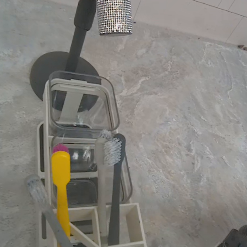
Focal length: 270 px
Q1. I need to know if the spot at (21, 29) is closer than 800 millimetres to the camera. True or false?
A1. true

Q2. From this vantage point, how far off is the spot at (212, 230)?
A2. approx. 395 millimetres

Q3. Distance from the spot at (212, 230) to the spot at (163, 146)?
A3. approx. 143 millimetres

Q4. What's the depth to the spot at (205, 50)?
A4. approx. 676 millimetres

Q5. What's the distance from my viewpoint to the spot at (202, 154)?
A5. approx. 473 millimetres

